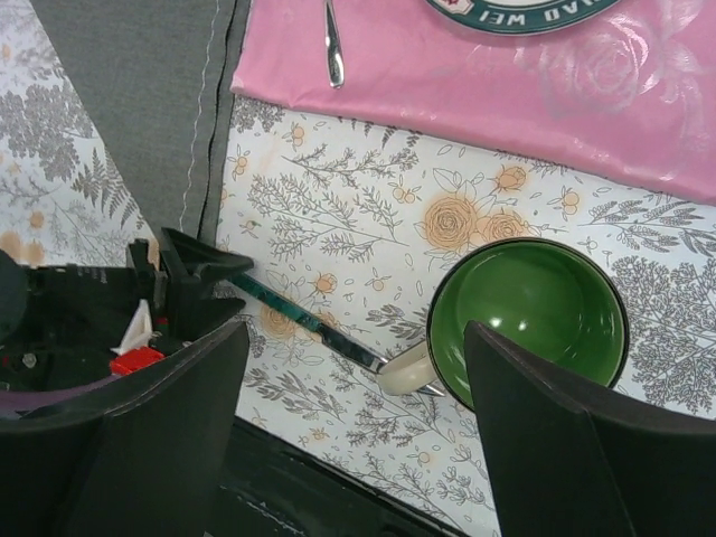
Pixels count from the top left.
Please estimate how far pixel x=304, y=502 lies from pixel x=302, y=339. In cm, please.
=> about 15.3 cm
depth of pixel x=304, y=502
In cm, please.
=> about 40.3 cm
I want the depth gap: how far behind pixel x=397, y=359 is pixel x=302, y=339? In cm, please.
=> about 7.7 cm
